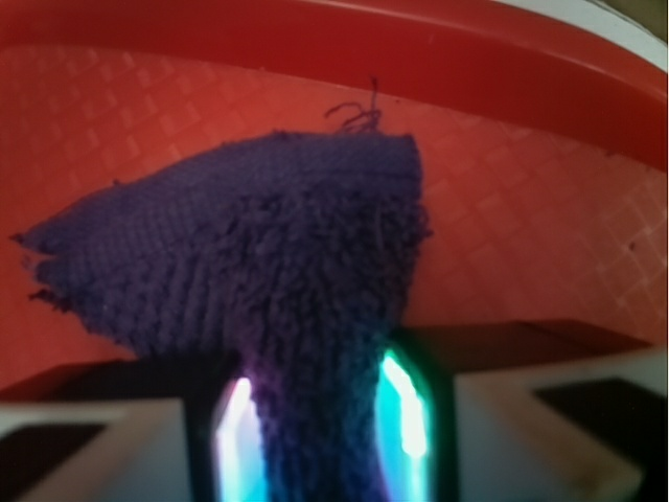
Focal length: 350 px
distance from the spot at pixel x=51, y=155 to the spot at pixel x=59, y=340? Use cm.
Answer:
4.5 cm
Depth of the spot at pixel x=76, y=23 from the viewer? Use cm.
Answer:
8.1 cm
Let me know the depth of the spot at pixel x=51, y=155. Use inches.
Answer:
3.1 in
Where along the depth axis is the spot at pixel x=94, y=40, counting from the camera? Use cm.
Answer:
8.4 cm
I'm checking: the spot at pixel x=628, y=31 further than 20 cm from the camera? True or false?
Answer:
False
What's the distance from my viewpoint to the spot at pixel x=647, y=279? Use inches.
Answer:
2.8 in
